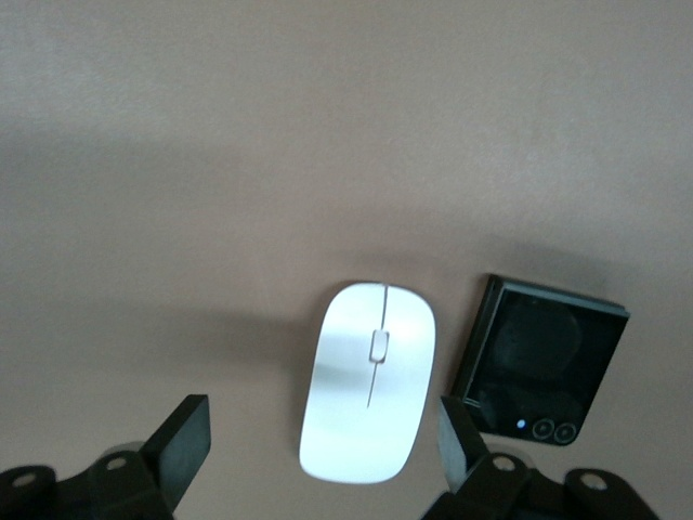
**Question:** how far away is the mouse at (368,379) from the camera in this shot
**Answer:** 7.8 in

**Question:** How much is the width of the mouse at (368,379)?
**Answer:** 2.2 in

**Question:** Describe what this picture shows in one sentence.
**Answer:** A white computer mouse and a dark, glossy device with two camera lenses lie on a plain greyish-beige surface, with black gripper fingers at the bottom edge.

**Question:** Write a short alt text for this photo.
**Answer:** White mouse and glossy black device on a plain surface, seen from above a gripper.

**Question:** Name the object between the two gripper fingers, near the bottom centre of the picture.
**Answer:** It is a white computer mouse with a scroll wheel.

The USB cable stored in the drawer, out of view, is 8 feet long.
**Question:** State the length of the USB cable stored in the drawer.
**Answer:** The USB cable is 8 feet long.

